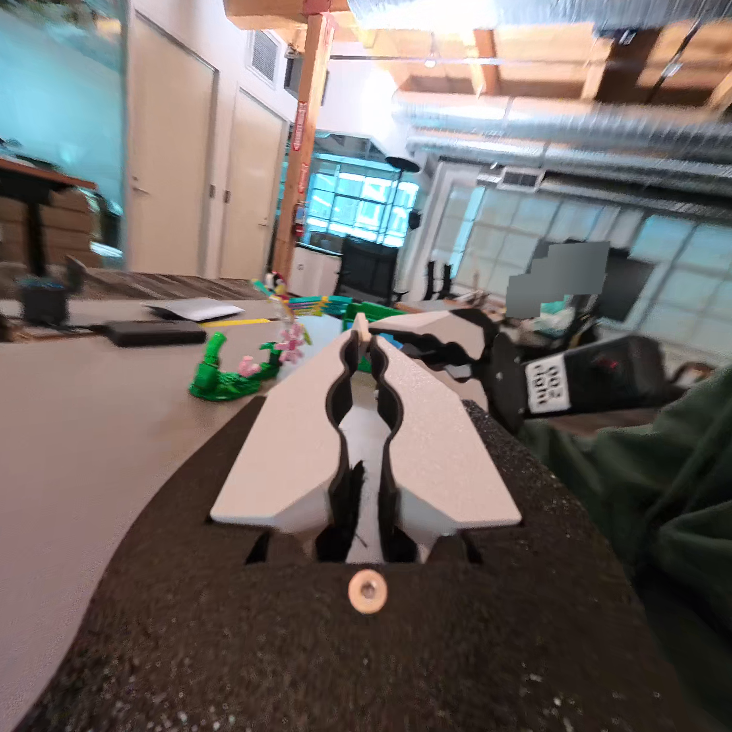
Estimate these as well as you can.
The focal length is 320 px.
The segment joining the grey table at pixel (65, 421) and the green brick flower model at pixel (213, 380) has a length of 13.5cm.
Of the two, the point at (82, 192) and the grey table at pixel (65, 421), the farther is the point at (82, 192).
The distance from the point at (257, 585) to the point at (264, 289) is 44.8cm.
By my estimate, the point at (418, 31) is 379.1cm from the camera.
